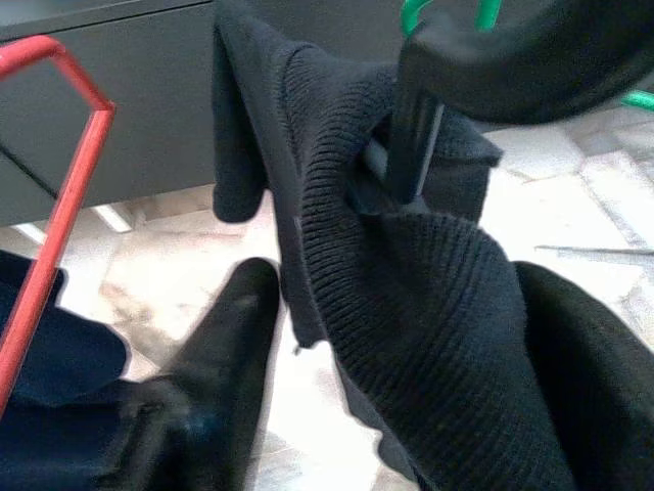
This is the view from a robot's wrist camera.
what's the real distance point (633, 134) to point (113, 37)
Roughly 1149 mm
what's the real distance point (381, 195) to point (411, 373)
Roughly 32 mm
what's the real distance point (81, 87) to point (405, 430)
Roughly 236 mm
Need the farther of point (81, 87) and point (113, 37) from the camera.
Point (113, 37)
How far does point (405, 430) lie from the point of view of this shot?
Roughly 62 mm
